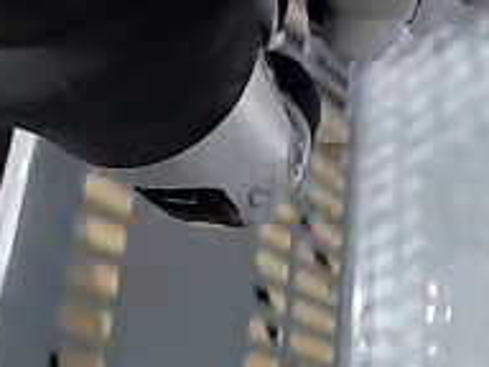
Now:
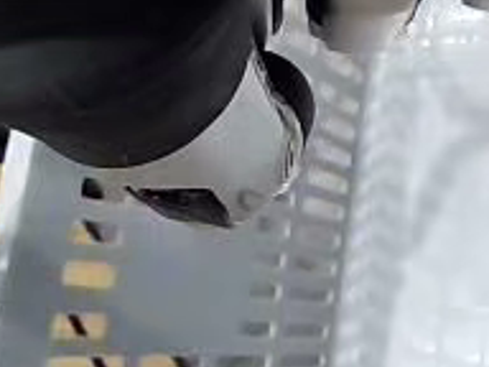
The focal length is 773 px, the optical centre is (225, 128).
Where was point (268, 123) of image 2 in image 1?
on the gripper
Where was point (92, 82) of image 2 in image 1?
on the gripper
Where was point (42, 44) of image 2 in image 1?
on the gripper
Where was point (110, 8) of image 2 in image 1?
on the gripper
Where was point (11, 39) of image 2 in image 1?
on the gripper
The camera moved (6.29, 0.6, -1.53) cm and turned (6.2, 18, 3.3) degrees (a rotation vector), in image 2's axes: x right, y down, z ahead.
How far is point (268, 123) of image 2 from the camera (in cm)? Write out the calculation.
Match in image 1: it moves with the camera, so can't triangulate
Depth ~ 10.4 cm
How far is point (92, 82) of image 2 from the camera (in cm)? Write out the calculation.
Match in image 1: it moves with the camera, so can't triangulate
Depth ~ 7.3 cm
